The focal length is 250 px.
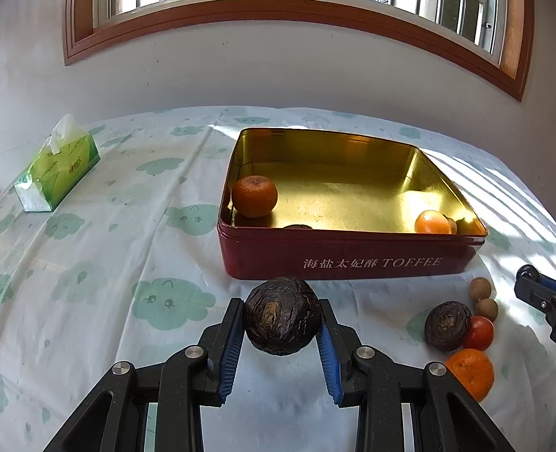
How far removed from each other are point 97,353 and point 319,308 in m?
0.158

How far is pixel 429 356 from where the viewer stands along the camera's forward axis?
0.136m

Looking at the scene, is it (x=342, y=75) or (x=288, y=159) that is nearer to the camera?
(x=288, y=159)

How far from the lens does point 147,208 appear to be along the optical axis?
23.8 cm

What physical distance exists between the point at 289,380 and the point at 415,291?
0.125 m

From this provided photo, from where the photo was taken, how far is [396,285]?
0.603ft

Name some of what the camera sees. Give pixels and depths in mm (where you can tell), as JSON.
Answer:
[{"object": "green tissue box", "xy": [57, 166]}, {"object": "red toffee tin", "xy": [350, 258], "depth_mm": 169}, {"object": "wrinkled dark fruit", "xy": [281, 314], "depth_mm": 100}]

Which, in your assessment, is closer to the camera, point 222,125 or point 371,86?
point 222,125

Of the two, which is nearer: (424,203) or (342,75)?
(424,203)

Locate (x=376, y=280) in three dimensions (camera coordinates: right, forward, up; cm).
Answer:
(8.1, 18.7, -4.4)

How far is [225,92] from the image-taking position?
0.588 meters

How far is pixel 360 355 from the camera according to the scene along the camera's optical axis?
0.071 meters

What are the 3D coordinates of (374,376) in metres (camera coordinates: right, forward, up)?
(0.029, 0.060, -0.045)

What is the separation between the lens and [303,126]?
422 mm

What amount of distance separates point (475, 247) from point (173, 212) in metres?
0.293

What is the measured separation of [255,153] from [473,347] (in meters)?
0.304

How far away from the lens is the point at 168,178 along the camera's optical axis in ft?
0.927

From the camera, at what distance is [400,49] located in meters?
0.475
